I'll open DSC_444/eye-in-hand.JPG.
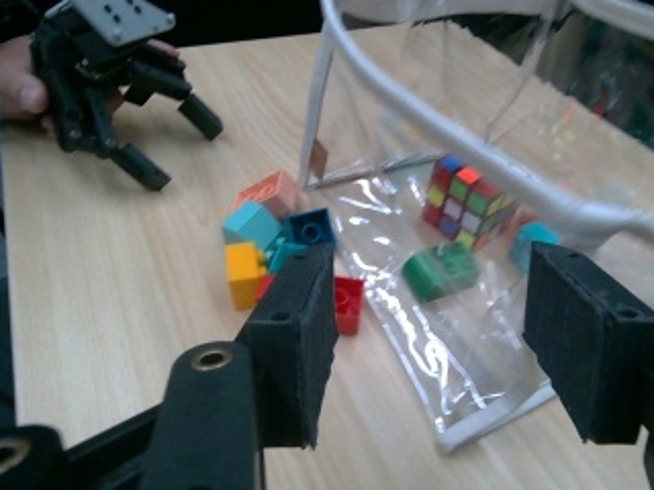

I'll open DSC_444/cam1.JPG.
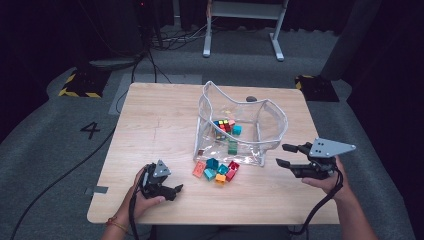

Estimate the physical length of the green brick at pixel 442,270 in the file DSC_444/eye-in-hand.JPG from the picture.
close to 53mm
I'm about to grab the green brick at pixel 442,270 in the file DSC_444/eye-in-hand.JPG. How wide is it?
The green brick at pixel 442,270 in the file DSC_444/eye-in-hand.JPG: about 35mm.
